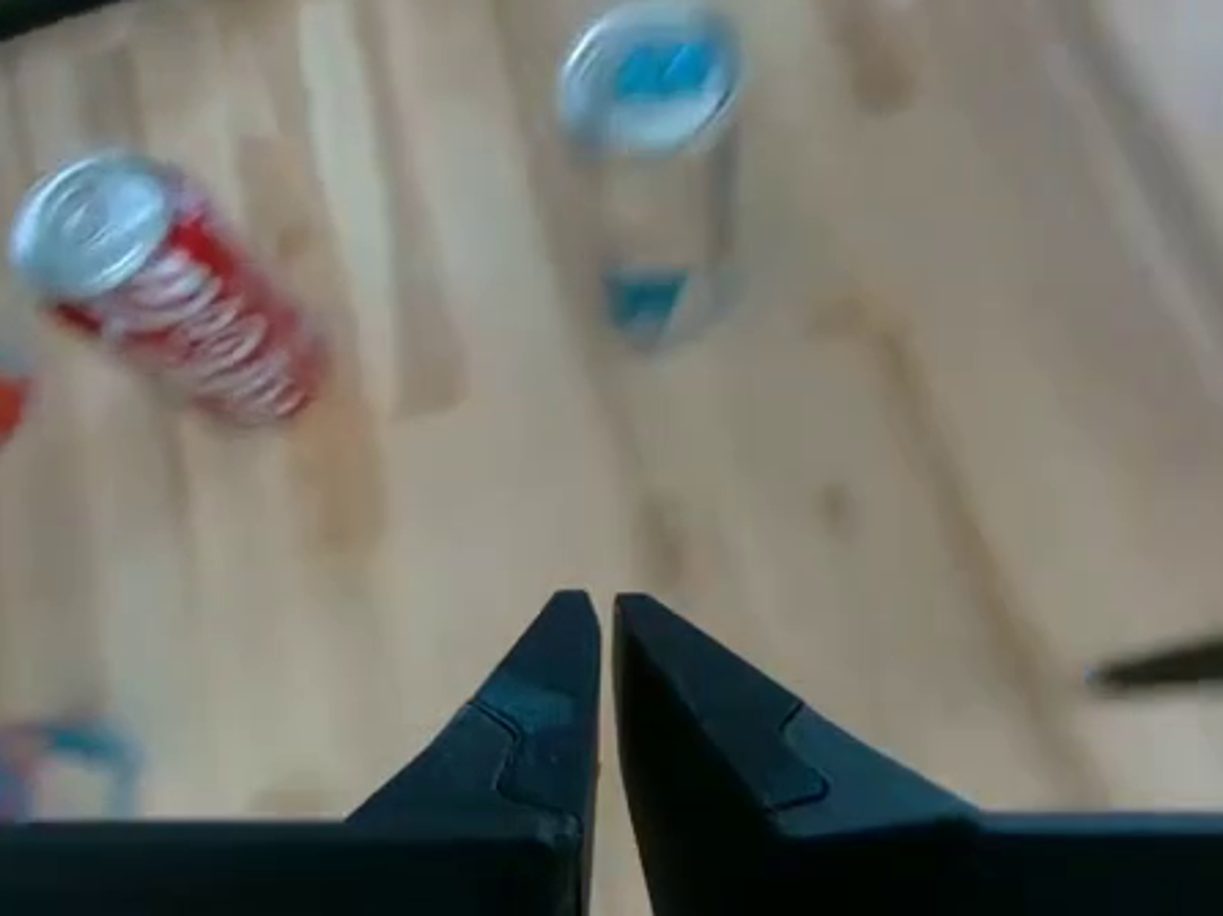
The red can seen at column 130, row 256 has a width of 5.5 centimeters.
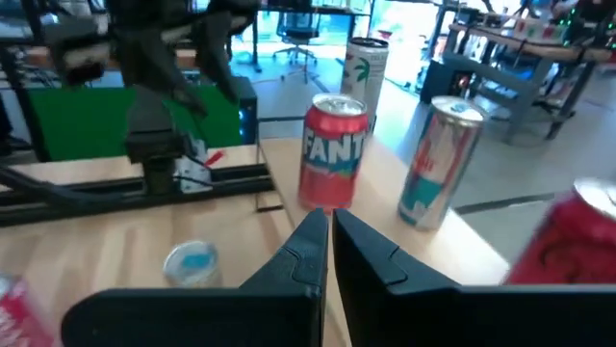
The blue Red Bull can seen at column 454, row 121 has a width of 4.7 centimeters.
